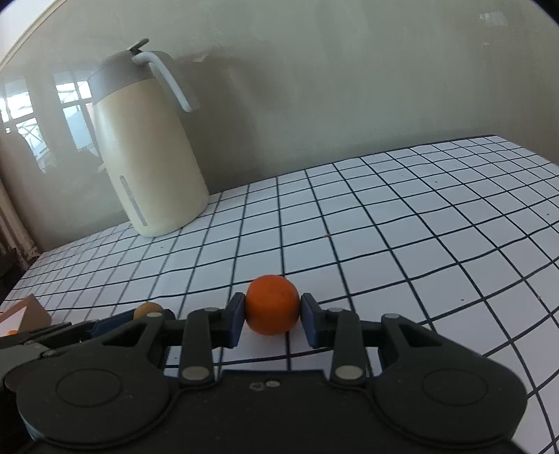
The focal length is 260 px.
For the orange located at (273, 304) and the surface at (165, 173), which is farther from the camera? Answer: The surface at (165, 173).
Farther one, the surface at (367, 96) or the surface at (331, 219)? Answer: The surface at (367, 96).
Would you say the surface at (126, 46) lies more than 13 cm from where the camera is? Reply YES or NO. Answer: YES.
